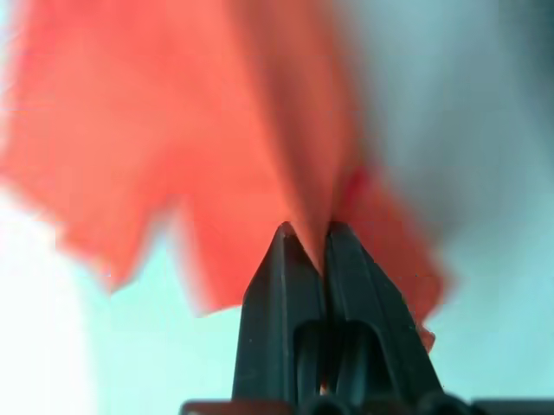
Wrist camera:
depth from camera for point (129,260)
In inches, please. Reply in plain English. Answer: The depth of point (129,260) is 8.2 in.
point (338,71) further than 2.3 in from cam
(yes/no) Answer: yes
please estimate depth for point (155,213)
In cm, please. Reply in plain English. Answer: The depth of point (155,213) is 19.4 cm.
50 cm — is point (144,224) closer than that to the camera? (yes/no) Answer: yes
